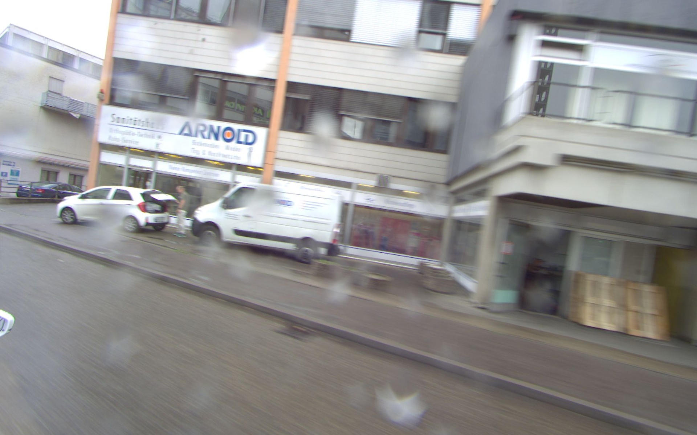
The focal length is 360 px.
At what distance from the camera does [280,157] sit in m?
14.4

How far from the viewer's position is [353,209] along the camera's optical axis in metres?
14.3

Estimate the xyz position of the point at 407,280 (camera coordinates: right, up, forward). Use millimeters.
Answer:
(1813, -1633, 11379)

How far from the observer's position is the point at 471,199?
1107 cm

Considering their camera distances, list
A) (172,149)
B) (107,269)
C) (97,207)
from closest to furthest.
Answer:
(107,269), (97,207), (172,149)

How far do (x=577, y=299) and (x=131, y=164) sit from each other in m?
16.4

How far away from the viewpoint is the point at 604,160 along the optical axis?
6628mm

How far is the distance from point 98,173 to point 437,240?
14.4 meters

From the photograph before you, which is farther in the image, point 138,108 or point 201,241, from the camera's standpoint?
point 138,108

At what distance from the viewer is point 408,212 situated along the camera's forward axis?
14.1 metres

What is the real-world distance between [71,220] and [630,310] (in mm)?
16848

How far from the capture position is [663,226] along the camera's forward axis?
8692 millimetres

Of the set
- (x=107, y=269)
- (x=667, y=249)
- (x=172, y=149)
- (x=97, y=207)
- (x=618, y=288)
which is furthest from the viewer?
(x=172, y=149)

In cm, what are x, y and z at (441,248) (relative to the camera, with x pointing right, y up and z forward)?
(359, -79, 1410)

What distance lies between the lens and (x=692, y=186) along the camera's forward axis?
6671 millimetres

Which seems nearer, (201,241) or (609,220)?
(609,220)

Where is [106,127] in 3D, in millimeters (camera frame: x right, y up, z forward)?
(-10031, 3976, 14781)

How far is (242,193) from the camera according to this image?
451 inches

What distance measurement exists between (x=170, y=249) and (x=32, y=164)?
74.1 ft

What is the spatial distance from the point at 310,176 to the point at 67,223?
8636mm

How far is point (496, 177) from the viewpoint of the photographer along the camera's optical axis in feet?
28.2

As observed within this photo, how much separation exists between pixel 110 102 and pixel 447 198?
47.6 feet

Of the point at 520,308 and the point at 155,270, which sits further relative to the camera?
the point at 520,308
